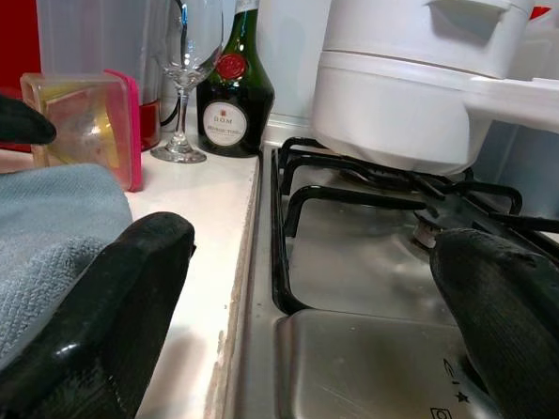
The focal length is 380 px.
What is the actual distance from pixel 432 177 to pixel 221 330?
271 mm

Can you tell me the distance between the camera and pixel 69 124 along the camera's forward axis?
0.957ft

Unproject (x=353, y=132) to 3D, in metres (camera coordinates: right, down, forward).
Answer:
(0.072, -0.074, 0.363)

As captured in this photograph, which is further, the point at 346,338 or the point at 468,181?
the point at 468,181

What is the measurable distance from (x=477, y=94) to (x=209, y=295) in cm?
28.1

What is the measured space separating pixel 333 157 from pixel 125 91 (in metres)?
0.239

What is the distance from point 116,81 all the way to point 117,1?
5.06 inches

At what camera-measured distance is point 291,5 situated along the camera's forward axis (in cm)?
54.7

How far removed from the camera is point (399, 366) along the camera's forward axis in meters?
0.154

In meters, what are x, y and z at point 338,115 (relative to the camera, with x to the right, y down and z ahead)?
(0.059, -0.094, 0.373)

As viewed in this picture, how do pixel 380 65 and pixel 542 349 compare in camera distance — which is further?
pixel 380 65

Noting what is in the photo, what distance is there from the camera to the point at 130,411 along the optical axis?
6.9 centimetres

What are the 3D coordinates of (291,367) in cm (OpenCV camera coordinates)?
(0.5, 6.1, 14.7)

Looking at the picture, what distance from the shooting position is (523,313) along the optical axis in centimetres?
6.7

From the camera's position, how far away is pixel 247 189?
395 millimetres

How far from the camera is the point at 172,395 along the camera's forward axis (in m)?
0.146

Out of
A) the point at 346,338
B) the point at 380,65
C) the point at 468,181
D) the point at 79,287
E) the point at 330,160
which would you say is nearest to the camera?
the point at 79,287

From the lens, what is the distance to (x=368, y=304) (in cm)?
21.7

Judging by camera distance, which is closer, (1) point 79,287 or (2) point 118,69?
(1) point 79,287

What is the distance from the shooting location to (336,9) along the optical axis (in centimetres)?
36.9

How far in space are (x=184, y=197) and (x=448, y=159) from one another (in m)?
0.247

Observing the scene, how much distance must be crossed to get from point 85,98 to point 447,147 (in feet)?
1.034

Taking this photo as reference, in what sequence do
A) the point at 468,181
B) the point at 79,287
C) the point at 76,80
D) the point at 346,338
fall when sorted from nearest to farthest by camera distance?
the point at 79,287, the point at 346,338, the point at 76,80, the point at 468,181
